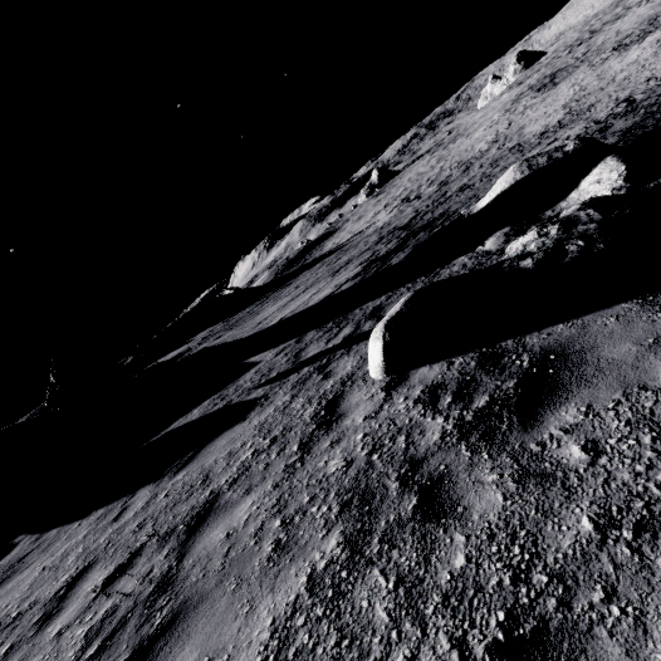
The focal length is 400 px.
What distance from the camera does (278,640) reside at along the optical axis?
8.67 feet

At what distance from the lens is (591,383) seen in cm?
320

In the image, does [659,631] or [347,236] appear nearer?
[659,631]

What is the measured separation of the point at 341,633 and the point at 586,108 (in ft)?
95.2

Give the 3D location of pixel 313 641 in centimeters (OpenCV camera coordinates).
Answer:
(-11, 193, 249)

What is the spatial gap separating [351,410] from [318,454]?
2.65 ft

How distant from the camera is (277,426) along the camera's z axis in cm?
614

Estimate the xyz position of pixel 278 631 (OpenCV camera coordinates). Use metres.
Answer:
(-0.36, 2.04, 2.71)

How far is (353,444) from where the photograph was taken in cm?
439

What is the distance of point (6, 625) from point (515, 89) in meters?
93.4

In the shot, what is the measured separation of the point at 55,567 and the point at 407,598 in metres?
6.32

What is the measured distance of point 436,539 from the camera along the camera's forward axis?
2.68 m

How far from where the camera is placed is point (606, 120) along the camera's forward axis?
16.5 m

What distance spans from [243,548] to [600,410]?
3254mm

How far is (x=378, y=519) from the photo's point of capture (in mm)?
3139

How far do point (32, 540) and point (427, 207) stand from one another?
86.4 ft

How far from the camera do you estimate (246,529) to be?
405 centimetres

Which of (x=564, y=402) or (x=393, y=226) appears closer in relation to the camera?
(x=564, y=402)

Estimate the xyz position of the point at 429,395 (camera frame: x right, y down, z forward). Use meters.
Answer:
(1.08, 0.71, 4.45)

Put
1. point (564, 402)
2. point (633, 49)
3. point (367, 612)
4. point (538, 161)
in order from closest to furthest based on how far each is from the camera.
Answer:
point (367, 612)
point (564, 402)
point (538, 161)
point (633, 49)

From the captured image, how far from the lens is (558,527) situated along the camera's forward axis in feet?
7.55

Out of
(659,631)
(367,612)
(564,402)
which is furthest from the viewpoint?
(564,402)

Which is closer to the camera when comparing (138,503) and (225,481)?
(225,481)
